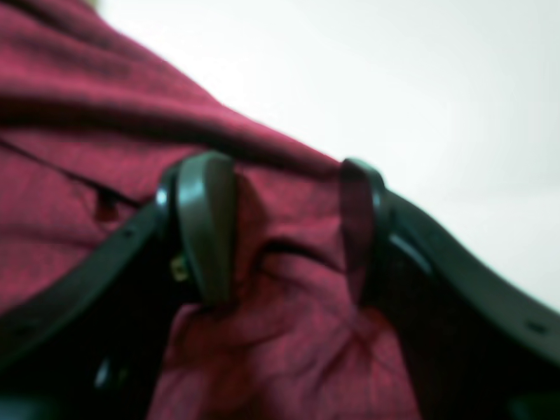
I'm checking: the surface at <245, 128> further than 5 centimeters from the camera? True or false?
True.

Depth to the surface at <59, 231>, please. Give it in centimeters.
11.2

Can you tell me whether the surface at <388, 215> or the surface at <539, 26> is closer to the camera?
surface at <388, 215>

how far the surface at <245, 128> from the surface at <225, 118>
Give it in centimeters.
0.7

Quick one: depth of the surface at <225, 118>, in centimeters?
11.2

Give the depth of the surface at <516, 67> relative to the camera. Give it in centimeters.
13.3

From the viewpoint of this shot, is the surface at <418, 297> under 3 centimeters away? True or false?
False.

